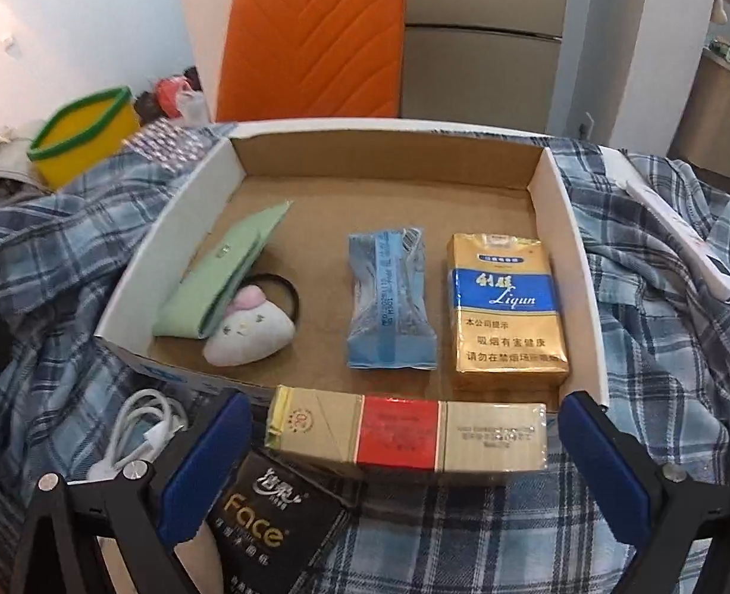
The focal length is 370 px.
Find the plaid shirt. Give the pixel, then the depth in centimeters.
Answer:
[463,556], 12.0 centimeters

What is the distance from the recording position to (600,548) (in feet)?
0.336

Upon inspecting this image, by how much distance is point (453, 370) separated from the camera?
157 millimetres

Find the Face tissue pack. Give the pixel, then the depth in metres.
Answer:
(266,532), 0.116 metres

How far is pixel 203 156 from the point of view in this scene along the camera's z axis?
318 millimetres

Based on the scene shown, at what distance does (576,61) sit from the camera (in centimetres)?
106.1

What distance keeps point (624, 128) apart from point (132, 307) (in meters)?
1.258

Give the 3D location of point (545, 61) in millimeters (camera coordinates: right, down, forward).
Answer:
(446, -602, 706)

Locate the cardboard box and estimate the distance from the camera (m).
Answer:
[573, 258], 0.161 m

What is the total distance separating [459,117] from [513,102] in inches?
6.24

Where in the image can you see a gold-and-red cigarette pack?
(404, 433)

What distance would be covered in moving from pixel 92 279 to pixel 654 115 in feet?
4.356

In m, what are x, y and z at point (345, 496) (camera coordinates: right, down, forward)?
(-0.010, 0.085, 0.141)

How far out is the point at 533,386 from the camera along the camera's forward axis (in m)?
0.152

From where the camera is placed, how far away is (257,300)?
177mm

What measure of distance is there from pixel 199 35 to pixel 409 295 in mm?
1776

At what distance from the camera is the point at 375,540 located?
12.8cm

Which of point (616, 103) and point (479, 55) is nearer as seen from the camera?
point (479, 55)

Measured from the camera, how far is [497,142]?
22.1 cm

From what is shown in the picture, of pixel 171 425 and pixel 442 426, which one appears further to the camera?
pixel 171 425

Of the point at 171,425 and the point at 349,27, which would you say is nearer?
the point at 171,425

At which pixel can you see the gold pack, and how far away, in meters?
[505, 305], 0.168 meters
